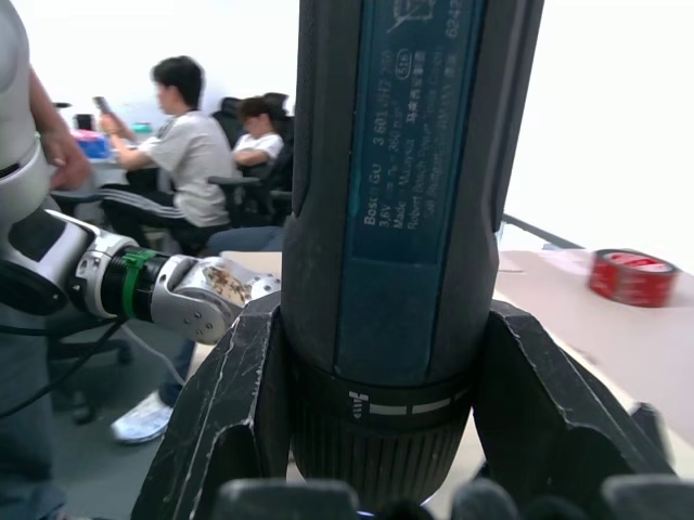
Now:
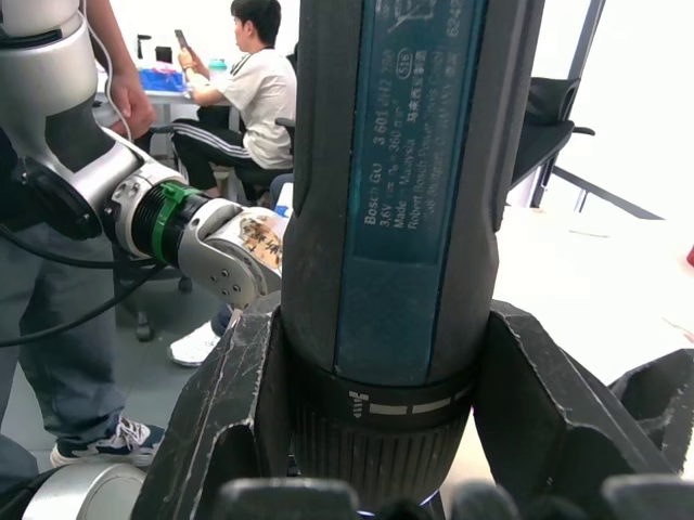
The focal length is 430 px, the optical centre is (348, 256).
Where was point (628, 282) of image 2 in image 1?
[541, 311]
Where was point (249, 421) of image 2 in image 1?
on the gripper
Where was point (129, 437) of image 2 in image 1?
out of view
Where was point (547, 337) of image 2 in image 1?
on the gripper
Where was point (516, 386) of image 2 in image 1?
on the gripper
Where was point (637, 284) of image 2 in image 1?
[548, 312]
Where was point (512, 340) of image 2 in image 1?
on the gripper
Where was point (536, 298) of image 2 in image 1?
hidden
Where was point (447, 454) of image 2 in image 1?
on the gripper
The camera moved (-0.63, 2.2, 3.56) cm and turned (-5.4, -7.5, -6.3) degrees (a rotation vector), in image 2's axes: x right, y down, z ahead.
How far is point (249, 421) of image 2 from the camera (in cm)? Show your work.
Same point in image 1: it moves with the camera, so can't triangulate
Depth ~ 5.6 cm
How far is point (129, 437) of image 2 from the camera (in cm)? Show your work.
Same point in image 1: out of view, so can't triangulate
Depth ~ 101.3 cm
